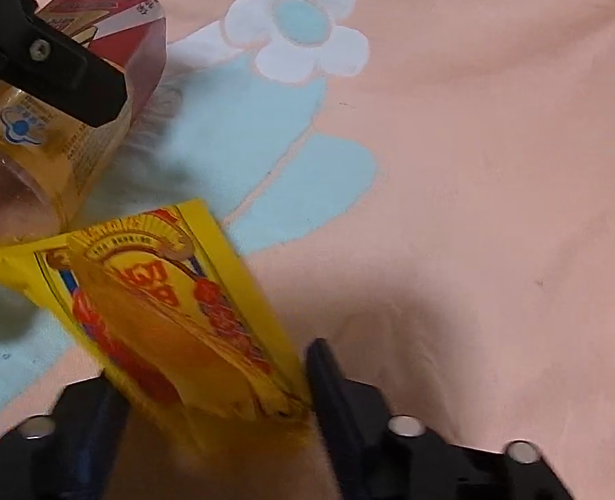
Can you tell how far the point at x=220, y=200 is from the camera? (in cm) Number only. -> 17.7
What depth would a depth sensor at the camera report for the point at x=137, y=197? (in cm) Number only. -> 16.5
closer to camera: the point at x=39, y=264 or the point at x=275, y=120? -> point at x=39, y=264
Which is closer to the camera if you compare the point at x=271, y=114 and the point at x=52, y=234? -> point at x=52, y=234
